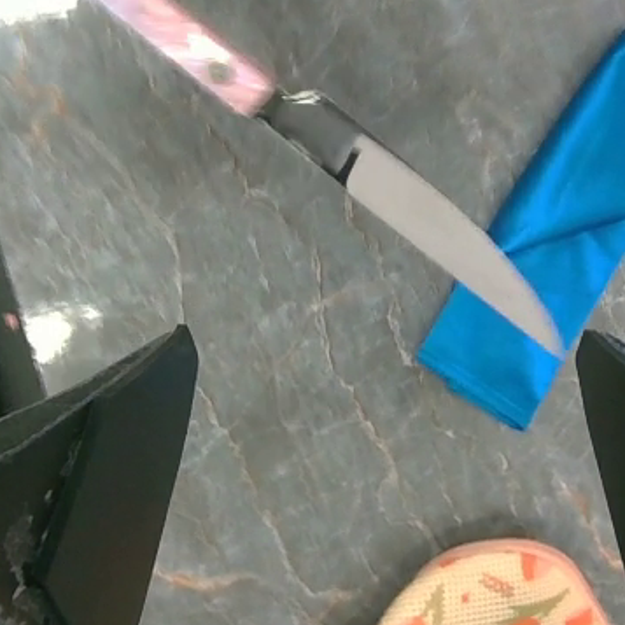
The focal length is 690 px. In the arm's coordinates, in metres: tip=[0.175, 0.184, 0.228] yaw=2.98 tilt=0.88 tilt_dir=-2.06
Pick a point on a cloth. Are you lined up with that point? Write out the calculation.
Cloth: at (499, 606)
Where the gripper would land if lowered straight down: (235, 278)
Error right in the picture ≈ 0.135 m
Error up in the picture ≈ -0.185 m
Picture right, in the arm's axes = (cos(yaw), sin(yaw)) = (cos(2.98), sin(2.98)) = (-0.987, 0.161)
Picture up, in the arm's axes = (-sin(yaw), cos(yaw)) = (-0.161, -0.987)
Move = error right × picture right + error up × picture up = 0.135 × (-0.987, 0.161) + (-0.185) × (-0.161, -0.987) = (-0.103, 0.204) m
Goal = tip + move = (0.175, 0.184) + (-0.103, 0.204) = (0.072, 0.388) m
Length of the move = √((-0.103)² + 0.204²) = 0.229 m
Lined up (within 0.02 m)? 0.229 ≥ 0.02, so no
